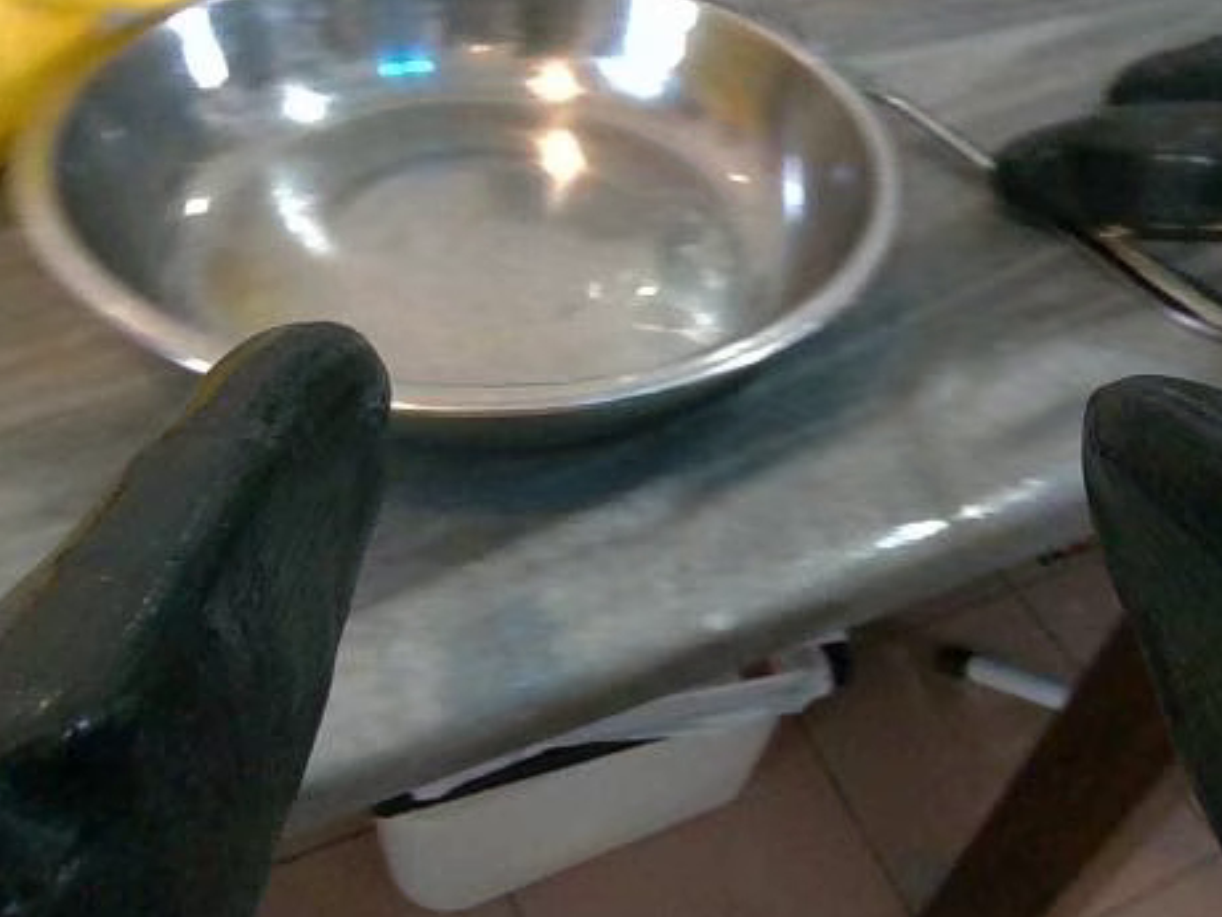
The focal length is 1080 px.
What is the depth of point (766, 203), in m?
0.23
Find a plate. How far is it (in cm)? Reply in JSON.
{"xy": [455, 184], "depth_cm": 23.9}
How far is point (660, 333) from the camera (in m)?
0.21
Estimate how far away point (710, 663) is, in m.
0.17
